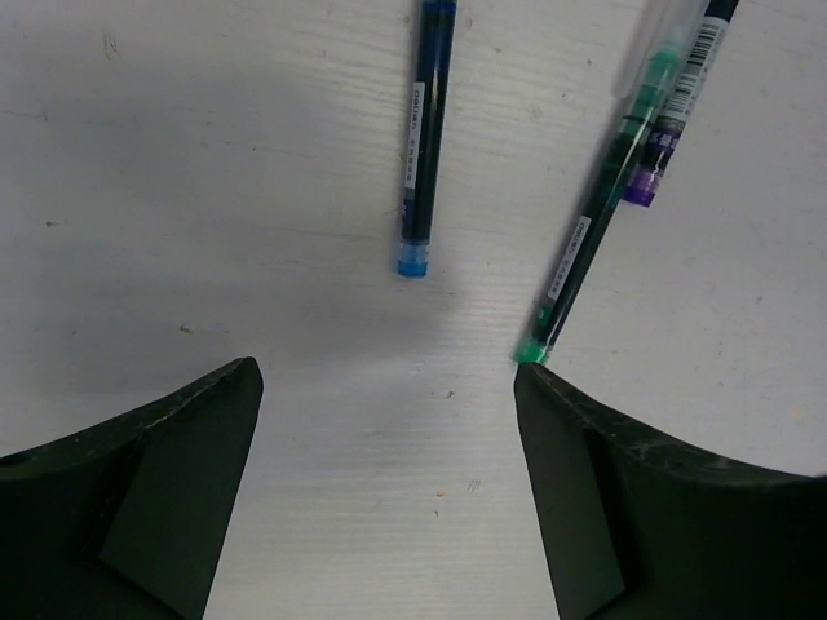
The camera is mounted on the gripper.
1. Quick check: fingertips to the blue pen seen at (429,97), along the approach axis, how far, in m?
0.06 metres
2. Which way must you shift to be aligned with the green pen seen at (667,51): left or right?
right
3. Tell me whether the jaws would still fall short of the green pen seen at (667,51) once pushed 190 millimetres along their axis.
no
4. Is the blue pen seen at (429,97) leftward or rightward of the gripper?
right
